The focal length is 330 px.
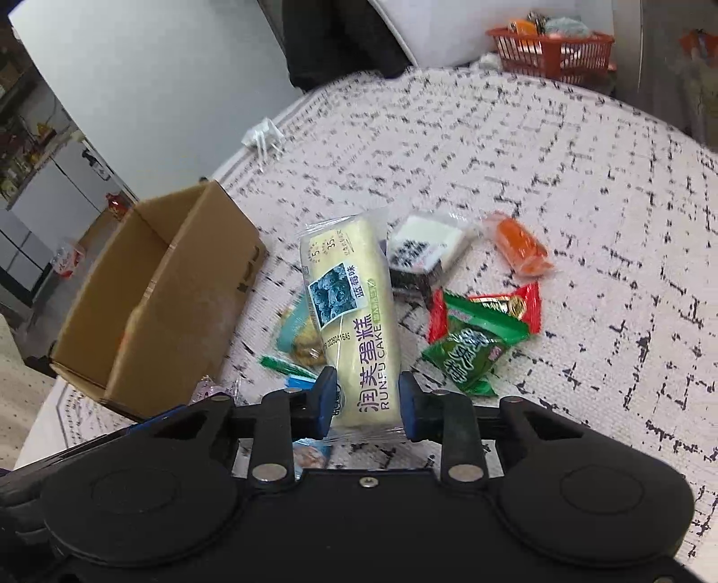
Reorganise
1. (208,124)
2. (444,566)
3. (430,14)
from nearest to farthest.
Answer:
(444,566)
(430,14)
(208,124)

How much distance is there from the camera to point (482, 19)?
0.356 metres

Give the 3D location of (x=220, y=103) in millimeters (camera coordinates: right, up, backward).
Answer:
(-627, 813, -1147)

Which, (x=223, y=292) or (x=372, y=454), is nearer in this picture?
(x=372, y=454)

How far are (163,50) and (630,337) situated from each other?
60.04 inches

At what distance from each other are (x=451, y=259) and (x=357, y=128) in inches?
9.90

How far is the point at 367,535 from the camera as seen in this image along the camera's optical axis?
42 mm

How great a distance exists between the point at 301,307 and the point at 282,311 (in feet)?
0.134

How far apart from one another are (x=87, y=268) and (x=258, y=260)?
6.788 feet

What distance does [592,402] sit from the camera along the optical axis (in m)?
0.149

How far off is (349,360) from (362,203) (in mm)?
196

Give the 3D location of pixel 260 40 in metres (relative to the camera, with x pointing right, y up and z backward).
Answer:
(-0.475, 1.124, -1.100)

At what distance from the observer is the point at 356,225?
0.554ft

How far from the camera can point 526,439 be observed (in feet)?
0.213

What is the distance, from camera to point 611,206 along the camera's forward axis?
206mm

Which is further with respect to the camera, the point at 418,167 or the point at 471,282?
the point at 418,167

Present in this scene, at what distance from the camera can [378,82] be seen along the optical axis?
1.424ft

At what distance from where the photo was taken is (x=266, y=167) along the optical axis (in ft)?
1.356

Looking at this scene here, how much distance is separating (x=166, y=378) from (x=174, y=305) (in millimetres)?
52

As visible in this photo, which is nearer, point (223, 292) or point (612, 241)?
point (612, 241)

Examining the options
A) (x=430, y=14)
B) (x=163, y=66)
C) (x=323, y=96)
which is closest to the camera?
(x=430, y=14)

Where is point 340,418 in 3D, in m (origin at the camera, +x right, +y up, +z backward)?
(-0.012, -0.051, -0.131)

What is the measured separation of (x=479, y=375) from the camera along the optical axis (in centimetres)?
15.8
